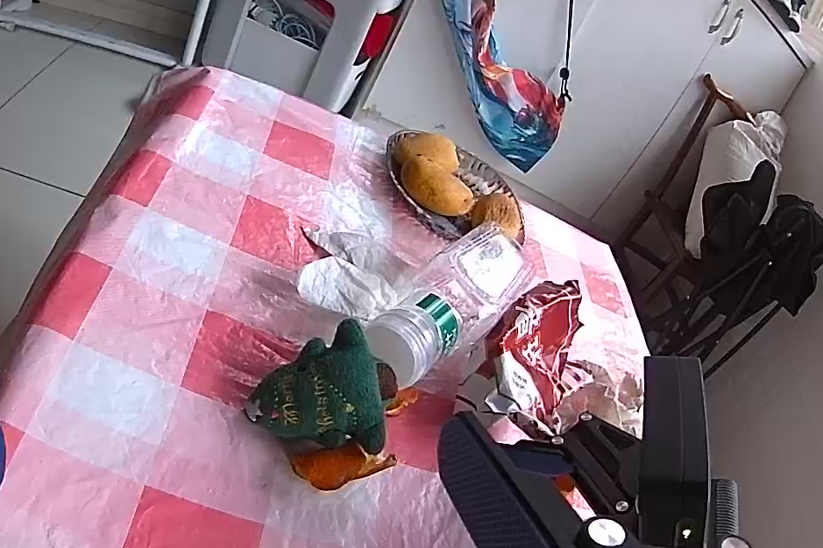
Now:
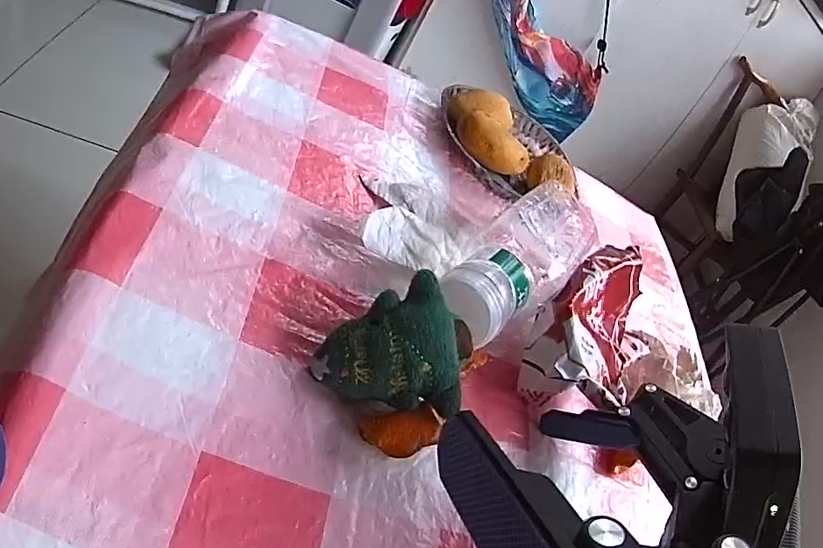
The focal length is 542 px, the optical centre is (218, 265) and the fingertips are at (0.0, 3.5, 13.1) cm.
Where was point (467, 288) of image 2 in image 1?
[392, 334]
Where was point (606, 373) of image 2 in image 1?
[540, 405]
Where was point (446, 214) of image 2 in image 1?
[385, 260]
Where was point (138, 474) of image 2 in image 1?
[88, 506]
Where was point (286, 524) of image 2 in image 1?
out of view
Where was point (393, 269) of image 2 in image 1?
[329, 315]
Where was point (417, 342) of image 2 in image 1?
[340, 386]
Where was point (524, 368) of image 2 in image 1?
[458, 403]
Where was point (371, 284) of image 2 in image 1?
[307, 330]
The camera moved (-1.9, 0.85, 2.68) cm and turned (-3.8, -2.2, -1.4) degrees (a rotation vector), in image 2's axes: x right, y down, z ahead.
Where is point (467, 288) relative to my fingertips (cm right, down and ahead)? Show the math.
Match in image 1: (392, 334)
Lens distortion: too large to triangulate
Depth: about 23.1 cm
Right of the camera: about 11.5 cm
Down from the camera: about 1.1 cm
From the fingertips = (right, down, depth) - fingertips = (11.5, 1.1, 23.1) - (0.0, 3.5, 13.1) = (11.5, -2.4, 10.0) cm
If I closed now, would that point be between the fingertips? no
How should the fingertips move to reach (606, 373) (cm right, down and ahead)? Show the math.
Match in image 1: (540, 405)
Lens distortion: too large to triangulate
Depth: about 24.2 cm
Right of the camera: about 21.8 cm
Down from the camera: about 6.1 cm
From the fingertips = (right, down, depth) - fingertips = (21.8, 6.1, 24.2) - (0.0, 3.5, 13.1) = (21.8, 2.6, 11.1) cm
If I closed now, would that point be between the fingertips? no
